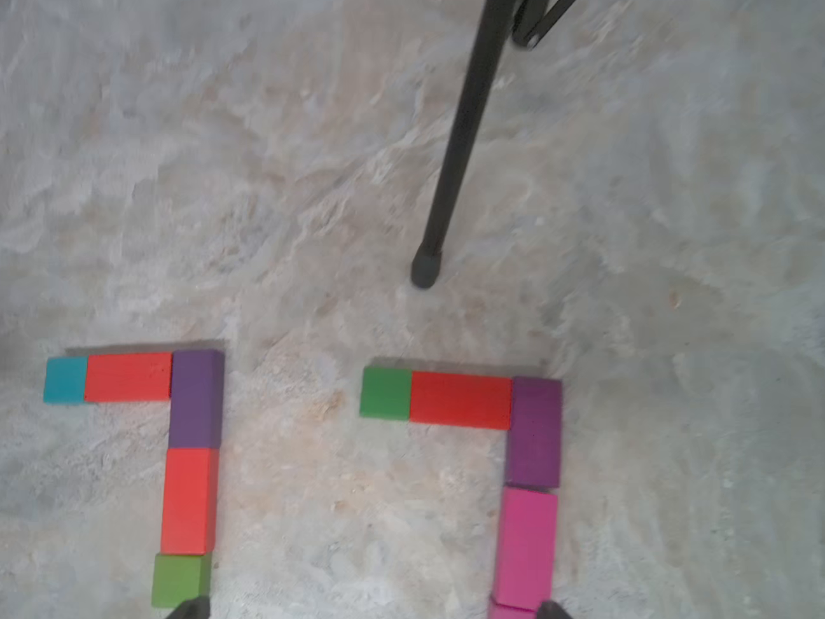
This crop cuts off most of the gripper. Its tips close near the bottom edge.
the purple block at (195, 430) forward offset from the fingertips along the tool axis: 16.7 centimetres
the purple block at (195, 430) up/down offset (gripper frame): down by 6.7 centimetres
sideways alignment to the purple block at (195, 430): left by 11.3 centimetres
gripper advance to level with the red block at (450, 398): 16.3 centimetres
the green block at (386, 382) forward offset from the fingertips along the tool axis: 17.2 centimetres
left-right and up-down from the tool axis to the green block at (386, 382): right by 0.9 centimetres, then down by 3.7 centimetres
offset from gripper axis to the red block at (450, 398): right by 4.8 centimetres, then down by 4.2 centimetres
